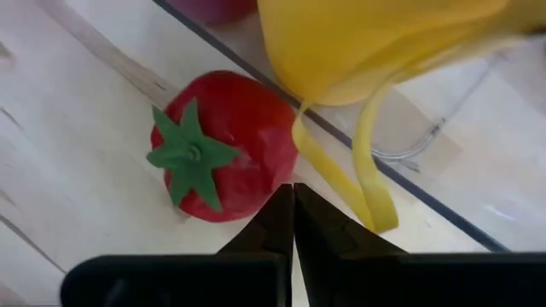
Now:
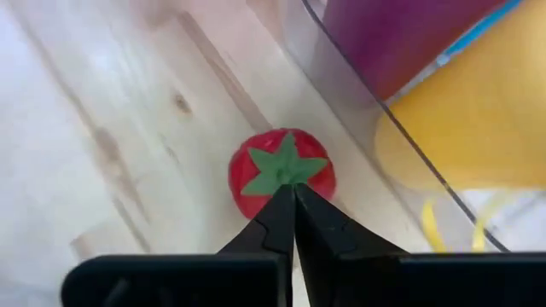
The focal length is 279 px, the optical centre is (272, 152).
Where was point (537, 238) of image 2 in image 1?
[475, 110]
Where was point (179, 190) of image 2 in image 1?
[37, 160]
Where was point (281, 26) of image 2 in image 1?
out of view
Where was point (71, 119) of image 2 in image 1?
out of view
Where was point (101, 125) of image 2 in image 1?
out of view
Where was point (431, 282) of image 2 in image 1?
on the gripper
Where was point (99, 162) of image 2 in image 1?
out of view
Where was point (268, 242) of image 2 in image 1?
on the gripper
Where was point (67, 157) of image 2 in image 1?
out of view
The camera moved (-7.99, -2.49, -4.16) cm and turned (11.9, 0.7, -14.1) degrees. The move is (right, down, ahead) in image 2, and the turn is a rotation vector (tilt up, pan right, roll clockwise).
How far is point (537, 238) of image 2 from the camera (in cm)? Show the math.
In image 1: (475, 110)
Lens distortion: small
With the camera's turn undone = (475, 110) rotated by (-11.9, -0.7, 14.1) degrees = (469, 218)
Parallax in x = 469 - 537 = -68 px
Pixels from centre = 469 - 272 = 197 px
Depth = (focal length * move right - pixels from centre * move ahead) / parallax = (279 * (-7.99) - 197 * (-4.16)) / (-68) = (-2229.21 - (-819.52)) / (-68) = -1409.69 / (-68) = 20.7 cm
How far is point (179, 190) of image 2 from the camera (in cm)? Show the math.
In image 1: (37, 160)
Lens distortion: small
With the camera's turn undone = (37, 160) rotated by (-11.9, -0.7, 14.1) degrees = (28, 159)
Parallax in x = 28 - 179 = -151 px
Pixels from centre = 28 - 272 = -244 px
Depth = (focal length * move right - pixels from centre * move ahead) / parallax = (279 * (-7.99) - (-244) * (-4.16)) / (-151) = (-2229.21 - 1015.04) / (-151) = -3244.25 / (-151) = 21.5 cm
